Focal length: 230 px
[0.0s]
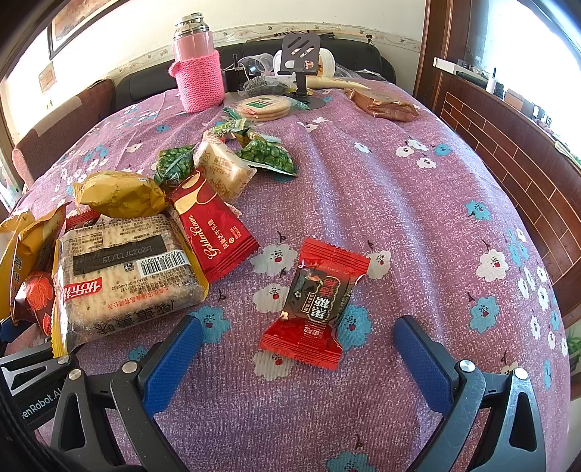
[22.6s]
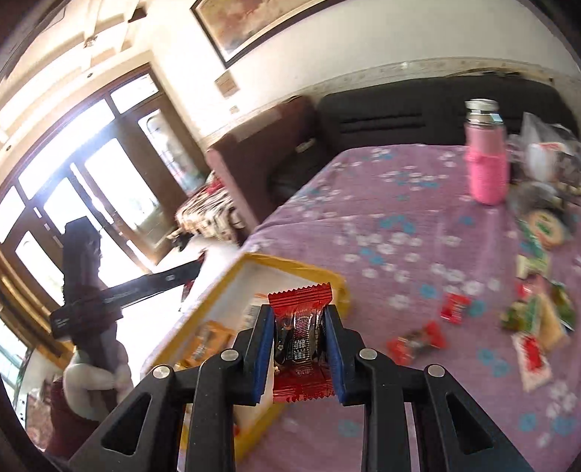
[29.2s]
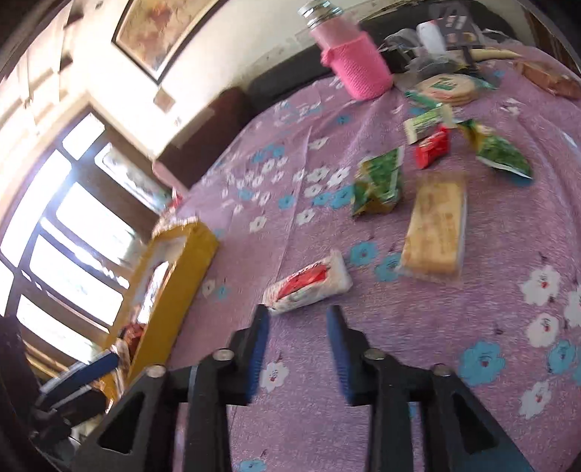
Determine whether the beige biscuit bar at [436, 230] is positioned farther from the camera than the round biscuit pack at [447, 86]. No.
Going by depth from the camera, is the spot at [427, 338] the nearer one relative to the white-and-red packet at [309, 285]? Yes.
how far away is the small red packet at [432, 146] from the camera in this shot About 0.153 m.
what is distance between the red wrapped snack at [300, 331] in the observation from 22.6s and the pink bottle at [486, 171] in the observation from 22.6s About 0.386 m.
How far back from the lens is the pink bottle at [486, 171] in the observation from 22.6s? About 0.263 m.
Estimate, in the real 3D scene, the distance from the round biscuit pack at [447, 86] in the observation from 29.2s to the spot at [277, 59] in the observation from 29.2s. About 1.658 m.
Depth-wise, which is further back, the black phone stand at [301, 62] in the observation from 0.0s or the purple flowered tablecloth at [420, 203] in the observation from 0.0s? The black phone stand.
